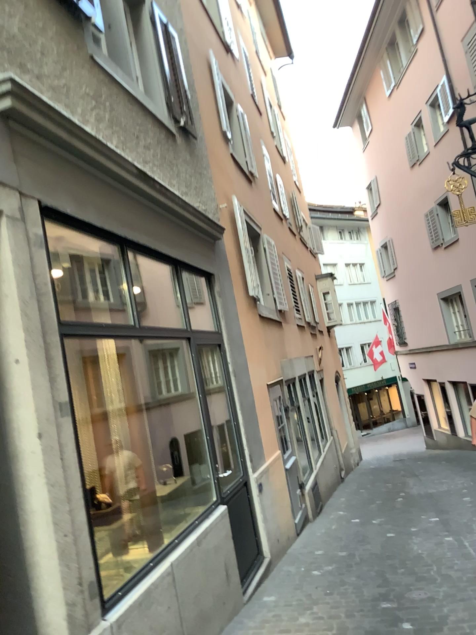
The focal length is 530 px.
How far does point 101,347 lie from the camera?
4.32 m

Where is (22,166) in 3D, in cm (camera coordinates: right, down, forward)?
(-115, -79, 281)

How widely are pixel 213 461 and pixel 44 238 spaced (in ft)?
8.67

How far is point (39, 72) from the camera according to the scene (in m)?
3.15

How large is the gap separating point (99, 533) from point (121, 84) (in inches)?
133

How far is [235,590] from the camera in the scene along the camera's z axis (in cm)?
441

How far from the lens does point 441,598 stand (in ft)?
13.0

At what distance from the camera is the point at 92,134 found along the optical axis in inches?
138

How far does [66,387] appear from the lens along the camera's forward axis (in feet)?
9.11

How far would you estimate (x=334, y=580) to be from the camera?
4.60 m

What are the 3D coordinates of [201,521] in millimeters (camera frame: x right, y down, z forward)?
(-294, 1583, 4074)

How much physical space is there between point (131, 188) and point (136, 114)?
2.71 ft

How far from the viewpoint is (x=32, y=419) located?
8.25 feet

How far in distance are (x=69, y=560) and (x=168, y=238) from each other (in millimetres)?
2839

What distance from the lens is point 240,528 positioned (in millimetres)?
4762

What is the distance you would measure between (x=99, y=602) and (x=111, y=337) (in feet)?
4.82

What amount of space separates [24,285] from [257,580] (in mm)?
3684

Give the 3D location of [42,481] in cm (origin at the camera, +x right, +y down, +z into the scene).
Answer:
(-92, 78, 248)
